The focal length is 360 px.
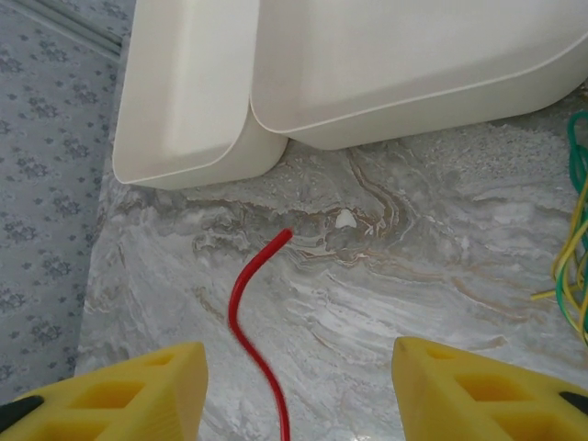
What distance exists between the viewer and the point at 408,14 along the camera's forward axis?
319 millimetres

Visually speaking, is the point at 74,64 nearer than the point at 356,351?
No

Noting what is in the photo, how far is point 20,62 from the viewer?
635mm

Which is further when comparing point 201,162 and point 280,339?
point 201,162

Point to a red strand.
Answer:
(233,305)

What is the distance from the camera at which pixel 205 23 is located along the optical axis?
52.8cm

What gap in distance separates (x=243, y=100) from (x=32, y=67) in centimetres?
48.0

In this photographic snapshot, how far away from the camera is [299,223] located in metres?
0.361

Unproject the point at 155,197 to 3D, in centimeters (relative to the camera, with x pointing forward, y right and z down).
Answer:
(53.7, -20.9, -3.4)

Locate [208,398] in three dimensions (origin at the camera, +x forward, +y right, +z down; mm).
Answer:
(401, -98, 199)

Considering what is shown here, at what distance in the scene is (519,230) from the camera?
243 mm

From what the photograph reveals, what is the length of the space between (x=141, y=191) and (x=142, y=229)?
0.063 m

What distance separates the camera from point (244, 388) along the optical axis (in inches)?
14.56

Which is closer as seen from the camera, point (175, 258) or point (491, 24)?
point (491, 24)

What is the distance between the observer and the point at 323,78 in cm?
36.7

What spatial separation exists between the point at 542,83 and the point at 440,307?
160 mm

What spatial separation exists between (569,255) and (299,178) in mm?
234

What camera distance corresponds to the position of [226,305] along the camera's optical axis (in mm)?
406
